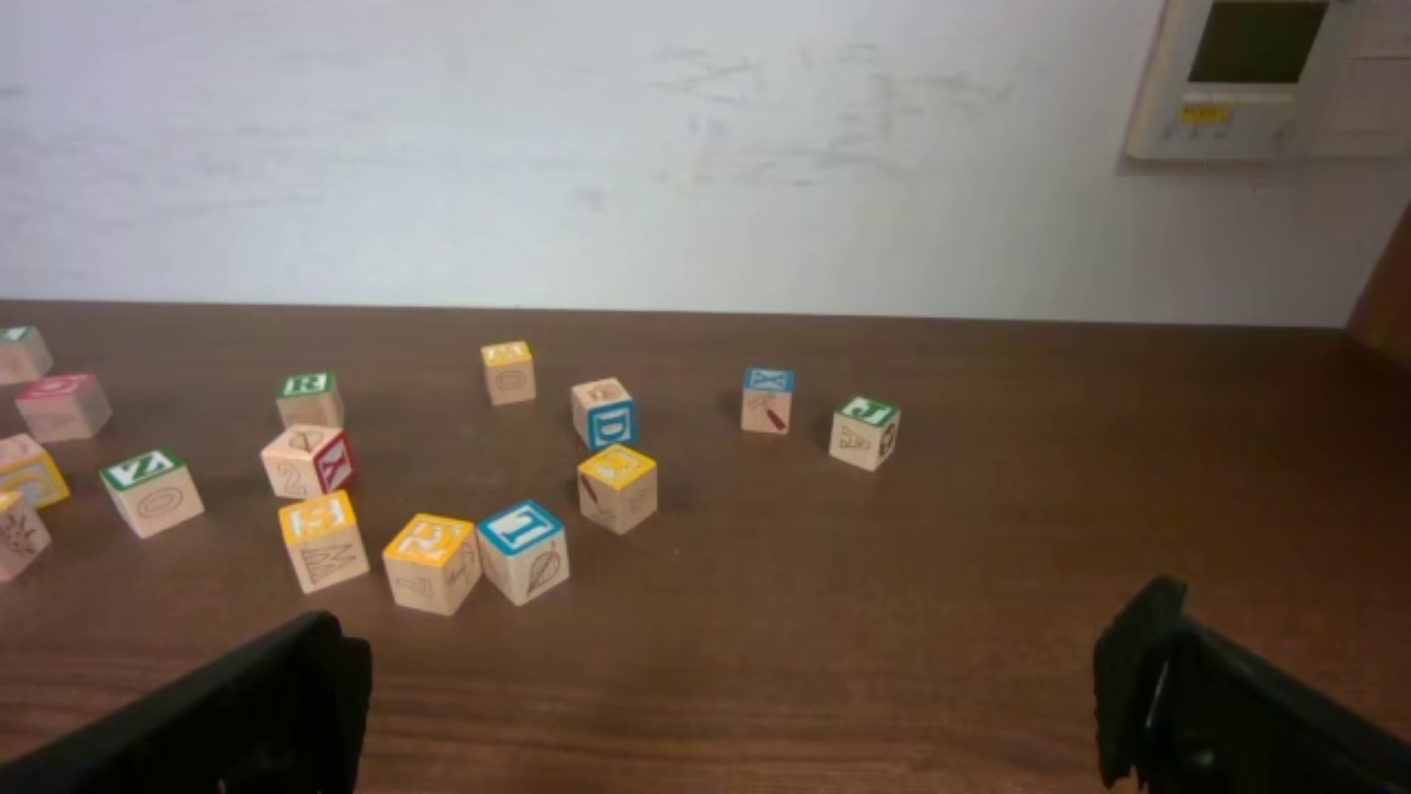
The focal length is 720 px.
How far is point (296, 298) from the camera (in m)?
0.64
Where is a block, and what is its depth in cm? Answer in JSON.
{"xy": [428, 554], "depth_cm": 31.9}
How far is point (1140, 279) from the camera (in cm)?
62.9
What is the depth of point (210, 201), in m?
0.60
